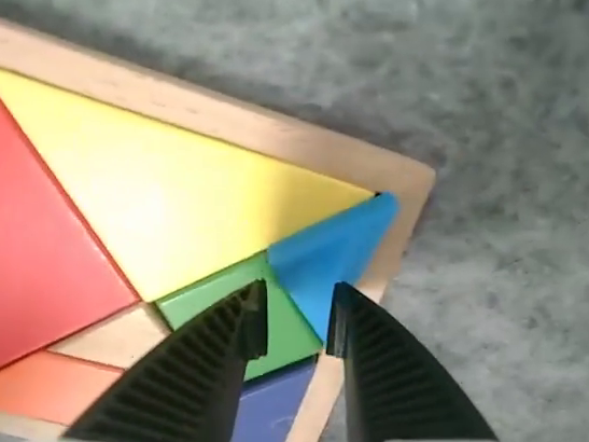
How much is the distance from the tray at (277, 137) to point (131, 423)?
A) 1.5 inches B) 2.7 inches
B) 2.7 inches
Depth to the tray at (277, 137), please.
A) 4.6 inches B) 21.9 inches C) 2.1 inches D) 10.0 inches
A) 4.6 inches
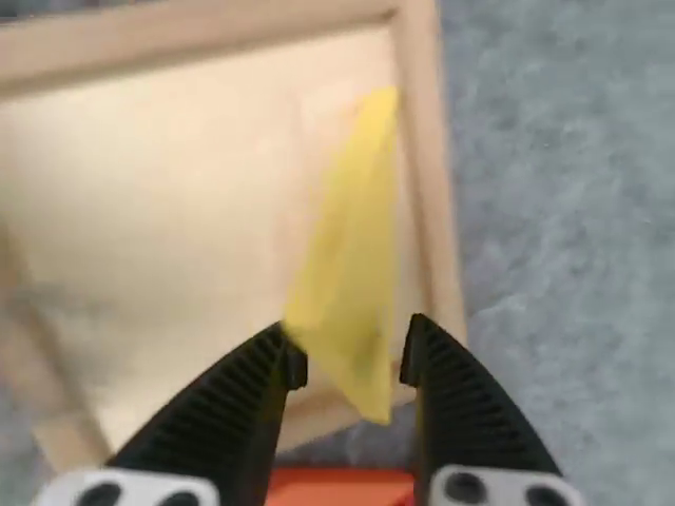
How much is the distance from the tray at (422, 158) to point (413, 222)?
0.8 inches
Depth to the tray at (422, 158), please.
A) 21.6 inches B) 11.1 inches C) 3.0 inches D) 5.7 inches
D) 5.7 inches
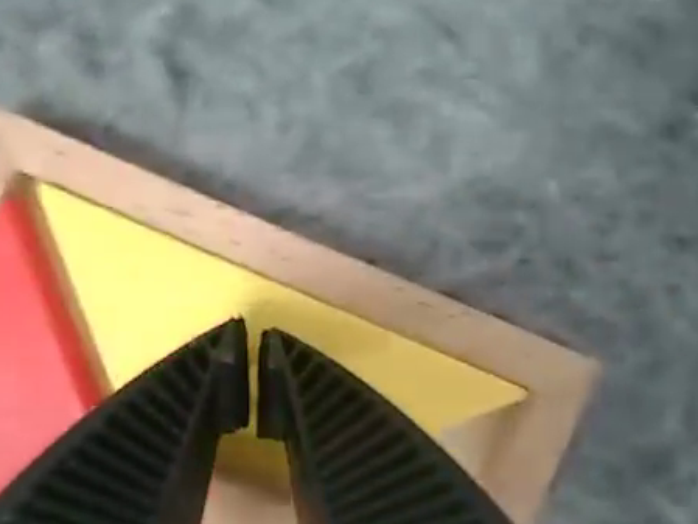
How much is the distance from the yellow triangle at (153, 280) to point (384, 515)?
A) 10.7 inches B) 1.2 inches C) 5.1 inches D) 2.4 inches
D) 2.4 inches
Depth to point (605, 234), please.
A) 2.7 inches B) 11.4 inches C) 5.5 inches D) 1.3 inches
C) 5.5 inches
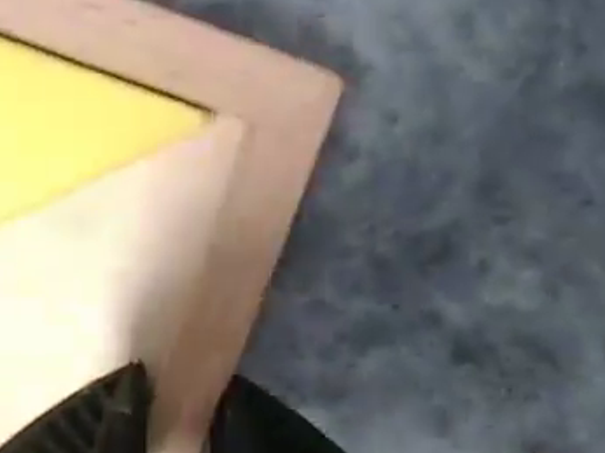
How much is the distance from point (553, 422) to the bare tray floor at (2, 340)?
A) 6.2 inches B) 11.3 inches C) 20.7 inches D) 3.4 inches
D) 3.4 inches
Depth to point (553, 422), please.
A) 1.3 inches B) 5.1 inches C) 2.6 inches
B) 5.1 inches
